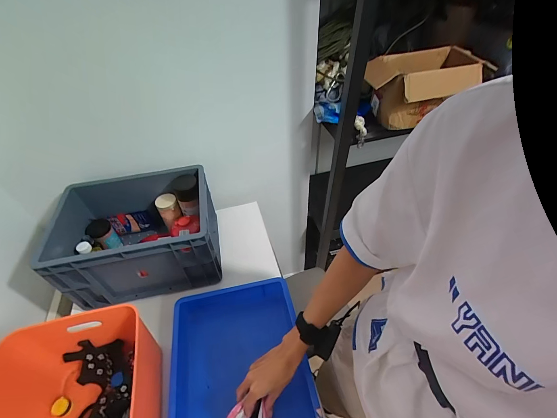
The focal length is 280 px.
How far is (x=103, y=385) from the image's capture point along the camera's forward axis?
644 millimetres

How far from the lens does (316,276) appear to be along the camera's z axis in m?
1.198

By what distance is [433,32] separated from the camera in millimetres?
1022

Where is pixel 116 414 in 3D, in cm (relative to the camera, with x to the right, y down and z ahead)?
(-33.8, 42.7, 58.2)

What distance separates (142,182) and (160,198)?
7.1cm

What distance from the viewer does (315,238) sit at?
58.65 inches

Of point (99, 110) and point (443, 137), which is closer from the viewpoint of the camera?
point (443, 137)

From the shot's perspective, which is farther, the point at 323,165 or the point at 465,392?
the point at 323,165

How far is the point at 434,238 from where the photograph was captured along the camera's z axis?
0.276 metres

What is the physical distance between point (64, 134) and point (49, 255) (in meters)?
0.316

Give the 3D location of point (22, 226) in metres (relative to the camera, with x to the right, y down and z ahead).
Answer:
(-0.806, 0.056, 0.881)

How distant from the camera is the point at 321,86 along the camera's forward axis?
2.926 ft

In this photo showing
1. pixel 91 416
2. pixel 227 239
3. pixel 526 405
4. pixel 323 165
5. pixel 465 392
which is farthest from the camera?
pixel 323 165

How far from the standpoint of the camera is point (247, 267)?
2.994ft

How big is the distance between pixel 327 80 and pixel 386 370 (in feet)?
2.603

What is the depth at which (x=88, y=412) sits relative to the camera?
1.972 feet

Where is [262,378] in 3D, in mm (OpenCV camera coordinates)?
(-29, 311, 514)

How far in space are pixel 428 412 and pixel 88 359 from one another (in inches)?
27.29

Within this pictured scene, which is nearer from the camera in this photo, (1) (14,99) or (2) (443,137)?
(2) (443,137)

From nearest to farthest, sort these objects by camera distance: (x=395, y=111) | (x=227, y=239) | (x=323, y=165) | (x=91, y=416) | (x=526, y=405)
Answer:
(x=526, y=405) → (x=91, y=416) → (x=395, y=111) → (x=227, y=239) → (x=323, y=165)

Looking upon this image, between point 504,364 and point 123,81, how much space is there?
2.229 ft

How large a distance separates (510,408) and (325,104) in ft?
2.709

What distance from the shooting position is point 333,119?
2.882 ft
